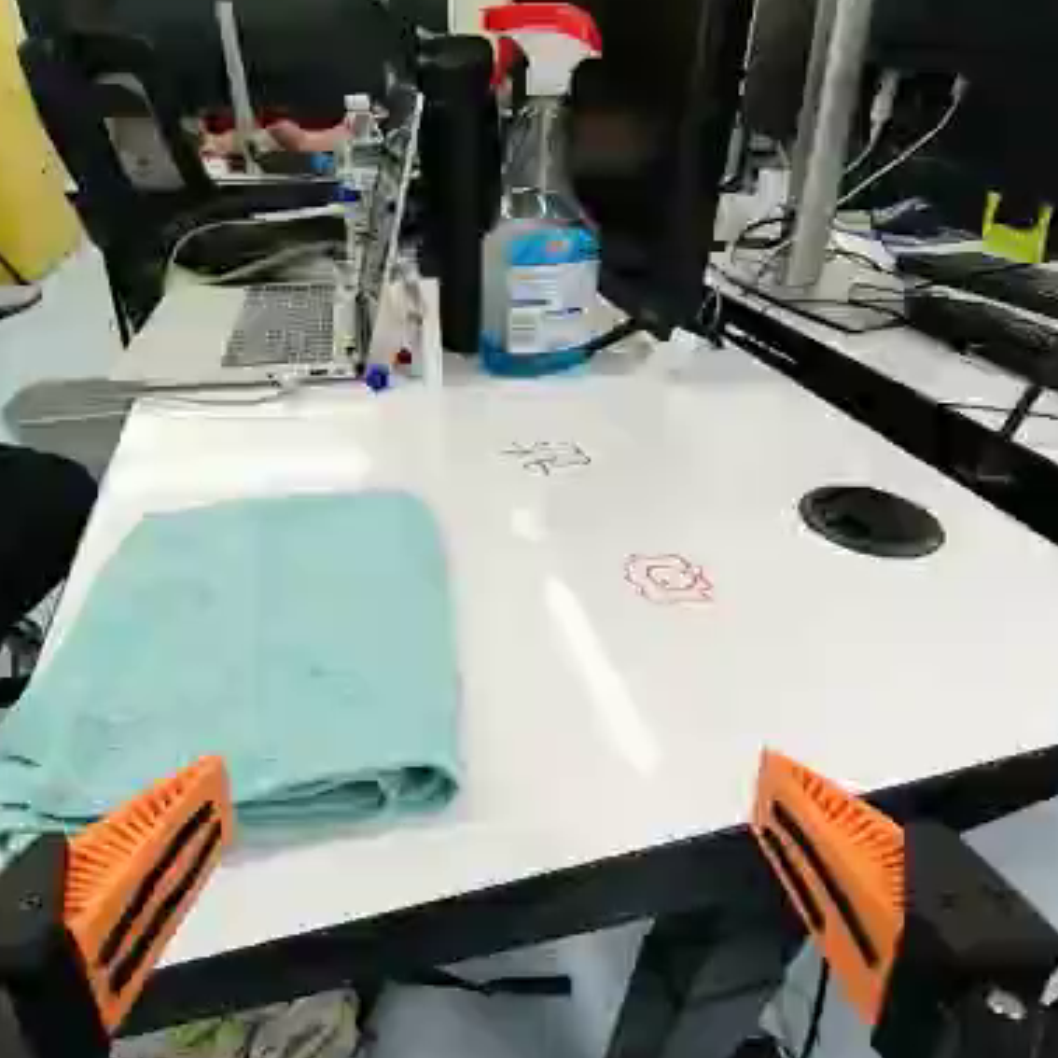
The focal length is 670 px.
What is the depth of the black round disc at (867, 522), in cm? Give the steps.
True size ≈ 9.1 cm
Opposite edges: (804, 522), (939, 522)
Size in pixels = 939 - 804 = 135 px
Depth = focal length × true size / size in pixels = 670 × 9.1 / 135 = 45.2 cm
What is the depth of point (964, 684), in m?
0.32
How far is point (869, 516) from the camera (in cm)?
44.8
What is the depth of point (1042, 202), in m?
0.58
